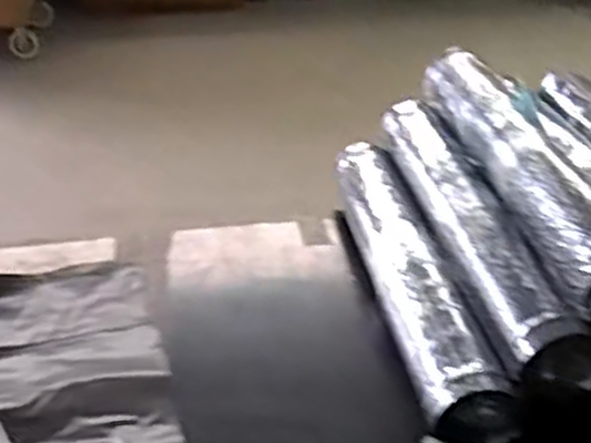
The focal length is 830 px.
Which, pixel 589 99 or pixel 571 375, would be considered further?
pixel 589 99

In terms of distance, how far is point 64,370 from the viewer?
98.5cm

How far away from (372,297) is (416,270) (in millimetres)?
110

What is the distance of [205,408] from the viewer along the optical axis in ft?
3.051

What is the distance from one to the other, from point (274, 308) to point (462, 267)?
25.1 cm

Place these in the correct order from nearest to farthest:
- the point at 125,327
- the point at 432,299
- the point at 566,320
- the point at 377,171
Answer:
the point at 566,320, the point at 432,299, the point at 125,327, the point at 377,171

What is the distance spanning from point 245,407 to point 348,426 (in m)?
0.120

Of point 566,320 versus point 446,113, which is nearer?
point 566,320

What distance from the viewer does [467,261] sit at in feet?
3.190

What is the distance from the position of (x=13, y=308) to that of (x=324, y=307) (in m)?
0.403

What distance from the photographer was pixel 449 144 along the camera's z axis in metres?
1.145

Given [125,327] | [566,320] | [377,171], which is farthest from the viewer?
[377,171]

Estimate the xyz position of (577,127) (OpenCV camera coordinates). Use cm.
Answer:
(39.2, -13.0, 114.9)

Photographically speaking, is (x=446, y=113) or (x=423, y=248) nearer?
(x=423, y=248)

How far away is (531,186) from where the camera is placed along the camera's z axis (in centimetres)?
96.9

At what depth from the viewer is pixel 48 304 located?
1.102m

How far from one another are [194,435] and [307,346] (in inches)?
7.58

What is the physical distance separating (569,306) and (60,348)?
603 mm

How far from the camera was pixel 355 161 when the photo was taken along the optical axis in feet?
4.010

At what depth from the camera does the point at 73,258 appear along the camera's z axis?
1182 mm

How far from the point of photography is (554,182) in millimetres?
934

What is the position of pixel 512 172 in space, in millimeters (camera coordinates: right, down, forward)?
(266, -60, 1009)

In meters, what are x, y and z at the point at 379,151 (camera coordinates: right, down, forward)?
(0.123, -0.102, 1.218)
